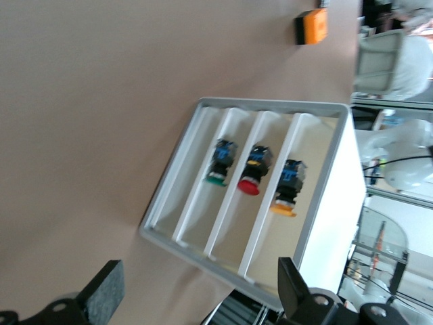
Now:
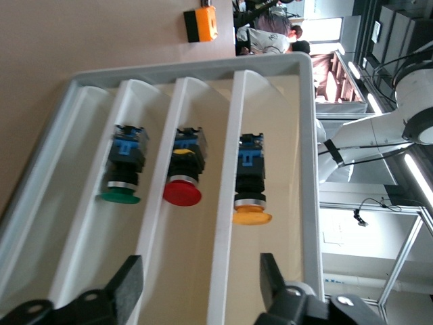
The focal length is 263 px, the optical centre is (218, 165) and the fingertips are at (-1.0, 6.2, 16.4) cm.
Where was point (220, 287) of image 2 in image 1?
[251, 249]
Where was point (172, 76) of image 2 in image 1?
[258, 108]
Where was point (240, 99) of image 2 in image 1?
[292, 135]
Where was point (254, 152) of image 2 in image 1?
[292, 172]
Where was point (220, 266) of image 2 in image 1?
[255, 236]
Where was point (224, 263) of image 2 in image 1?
[257, 234]
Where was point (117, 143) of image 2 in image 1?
[217, 150]
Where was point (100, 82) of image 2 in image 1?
[215, 104]
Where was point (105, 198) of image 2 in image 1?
[208, 181]
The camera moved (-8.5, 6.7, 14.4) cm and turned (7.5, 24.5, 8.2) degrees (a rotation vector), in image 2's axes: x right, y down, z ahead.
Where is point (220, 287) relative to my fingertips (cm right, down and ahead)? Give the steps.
Same point in image 1: (251, 249)
Lens distortion: small
Without the rotation = (251, 249) rotated by (-7.5, -24.5, -8.2) degrees = (151, 295)
Parallax in x = 151 - 220 = -69 px
Pixels from centre = 151 - 218 = -67 px
Depth = (focal length · move right - pixels from centre · move ahead) / parallax = (263 · (-8.5) - (-67) · 14.4) / (-69) = (-2235.5 - (-964.8)) / (-69) = -1270.7 / (-69) = 18.4 cm
Right of the camera = (x - centre x) · depth / focal length = (220 - 218) · 18.4 / 263 = 0.1 cm
Down from the camera = (y - centre y) · depth / focal length = (287 - 165) · 18.4 / 263 = 8.5 cm
From the fingertips = (right, down, depth) - fingertips = (0.1, 8.5, 18.4) - (-1.0, 6.2, 16.4) = (1.1, 2.3, 2.0) cm
Between the fingers? no
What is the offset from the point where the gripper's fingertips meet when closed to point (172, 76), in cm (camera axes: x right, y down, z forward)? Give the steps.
Same point in image 1: (258, 108)
Lens distortion: small
Without the rotation = (258, 108) rotated by (-7.5, -24.5, -8.2) degrees = (138, 145)
Parallax in y = 145 - 76 = 69 px
Pixels from centre = 145 - 165 = -20 px
Depth = (focal length · move down - pixels from centre · move ahead) / parallax = (263 · 6.7 - (-20) · 14.4) / 69 = (1762.1 - (-288)) / 69 = 2050.1 / 69 = 29.7 cm
Right of the camera = (x - centre x) · depth / focal length = (172 - 218) · 29.7 / 263 = -5.2 cm
Down from the camera = (y - centre y) · depth / focal length = (76 - 165) · 29.7 / 263 = -10.1 cm
From the fingertips = (right, down, depth) - fingertips = (-5.2, -10.1, 29.7) - (-1.0, 6.2, 16.4) = (-4.2, -16.3, 13.3) cm
Between the fingers? no
